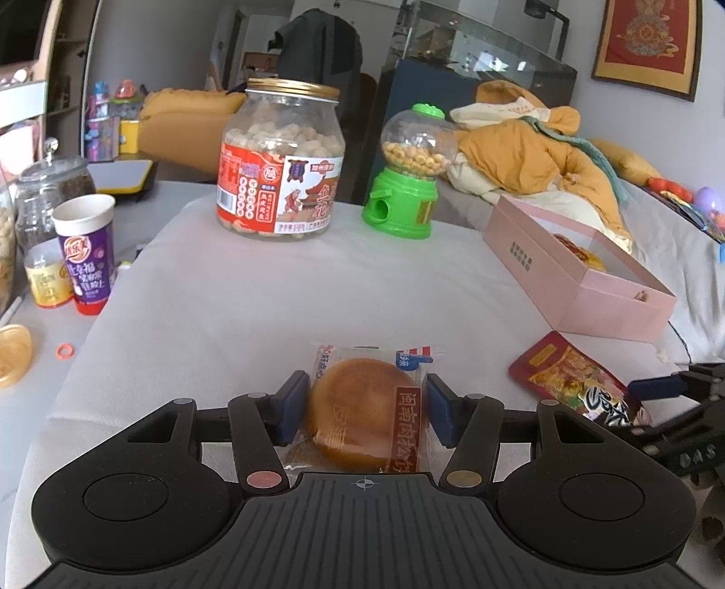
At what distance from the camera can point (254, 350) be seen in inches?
7.16

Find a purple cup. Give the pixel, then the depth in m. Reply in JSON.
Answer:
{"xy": [86, 254], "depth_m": 0.270}

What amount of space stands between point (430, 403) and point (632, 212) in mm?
1243

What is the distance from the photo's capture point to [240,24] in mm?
3650

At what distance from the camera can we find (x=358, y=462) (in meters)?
0.112

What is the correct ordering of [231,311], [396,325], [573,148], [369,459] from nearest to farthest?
1. [369,459]
2. [231,311]
3. [396,325]
4. [573,148]

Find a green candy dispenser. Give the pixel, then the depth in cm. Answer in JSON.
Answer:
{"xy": [408, 177], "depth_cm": 35.3}

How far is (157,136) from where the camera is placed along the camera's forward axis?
1.147 metres

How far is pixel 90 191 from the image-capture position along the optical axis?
14.17 inches

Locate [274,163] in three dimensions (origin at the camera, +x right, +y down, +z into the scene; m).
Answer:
(-0.073, -0.111, 0.255)

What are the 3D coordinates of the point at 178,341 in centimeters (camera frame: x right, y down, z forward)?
(-10.5, 2.4, 17.1)

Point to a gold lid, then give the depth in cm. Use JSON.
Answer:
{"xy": [293, 90], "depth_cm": 24.5}

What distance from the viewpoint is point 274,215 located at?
28.1 centimetres

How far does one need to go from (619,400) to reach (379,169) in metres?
1.515

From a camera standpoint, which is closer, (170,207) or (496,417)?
(496,417)

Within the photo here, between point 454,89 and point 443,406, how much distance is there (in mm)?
1627

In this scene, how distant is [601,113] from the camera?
1.189m

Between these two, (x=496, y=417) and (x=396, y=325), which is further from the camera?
(x=396, y=325)

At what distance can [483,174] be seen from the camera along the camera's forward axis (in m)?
0.986

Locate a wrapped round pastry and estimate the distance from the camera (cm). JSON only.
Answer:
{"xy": [367, 408], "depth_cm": 12.7}

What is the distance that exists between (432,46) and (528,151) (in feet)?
2.886
